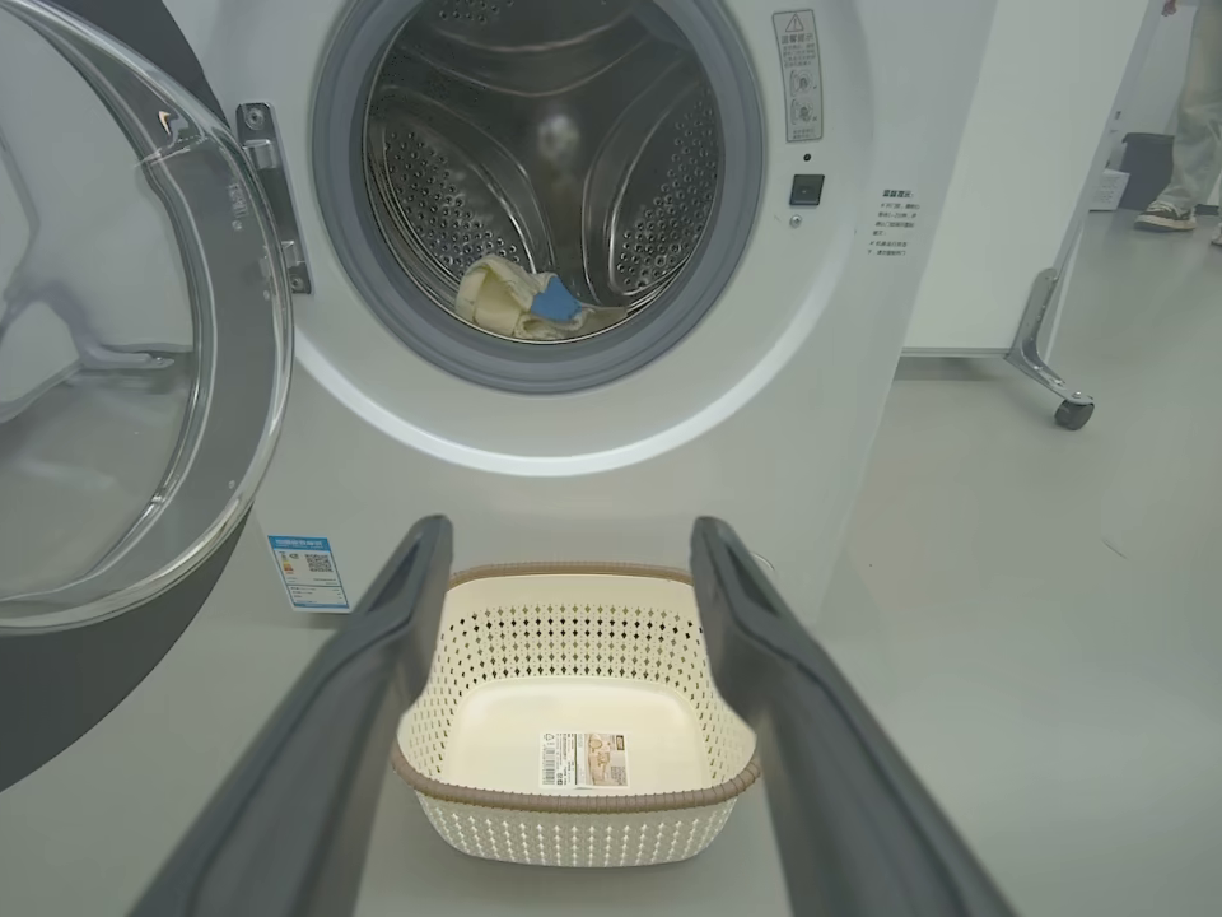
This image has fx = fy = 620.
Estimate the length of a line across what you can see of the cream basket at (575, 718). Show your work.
Real size ≈ 23.7 cm
Edge pixels: (575, 564), (575, 865)
Apparent size = 865 − 564 = 301 px
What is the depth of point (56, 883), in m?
0.482
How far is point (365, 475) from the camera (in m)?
0.579
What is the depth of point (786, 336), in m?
0.494
